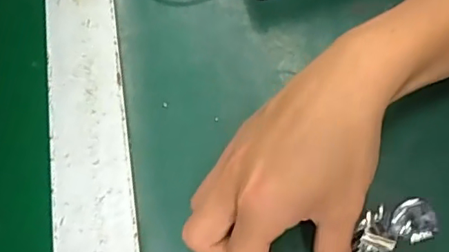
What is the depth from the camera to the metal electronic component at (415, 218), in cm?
31.8
